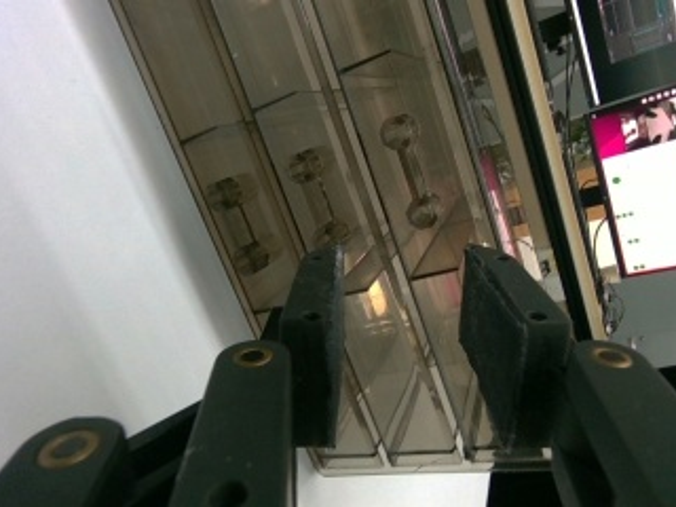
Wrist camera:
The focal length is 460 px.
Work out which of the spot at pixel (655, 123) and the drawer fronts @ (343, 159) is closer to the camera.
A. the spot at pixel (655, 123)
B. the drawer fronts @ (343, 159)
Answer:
B
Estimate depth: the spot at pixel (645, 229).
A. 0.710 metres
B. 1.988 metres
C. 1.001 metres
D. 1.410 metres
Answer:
B
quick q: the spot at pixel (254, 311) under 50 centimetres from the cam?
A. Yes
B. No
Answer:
A
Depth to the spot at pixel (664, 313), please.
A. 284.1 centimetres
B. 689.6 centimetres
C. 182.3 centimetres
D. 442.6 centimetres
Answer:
A
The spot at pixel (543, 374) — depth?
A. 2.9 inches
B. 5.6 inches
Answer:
A
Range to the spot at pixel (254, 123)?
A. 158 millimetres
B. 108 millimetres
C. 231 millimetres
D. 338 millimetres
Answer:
A
